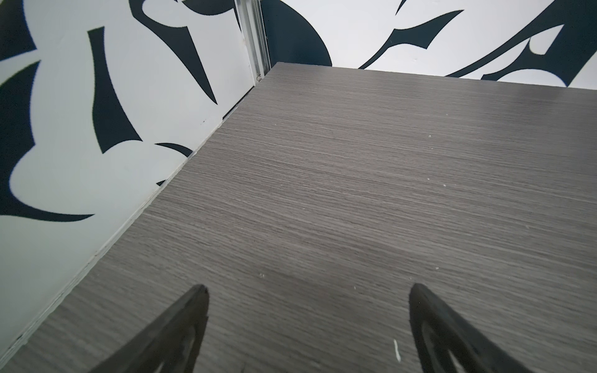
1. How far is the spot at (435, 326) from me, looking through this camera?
8 centimeters
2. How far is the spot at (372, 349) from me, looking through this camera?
13 centimeters
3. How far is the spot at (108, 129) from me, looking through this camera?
23 centimeters
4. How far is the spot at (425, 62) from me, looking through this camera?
37 centimeters
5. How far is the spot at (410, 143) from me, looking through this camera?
25 centimeters
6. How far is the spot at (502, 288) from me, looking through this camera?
14 centimeters
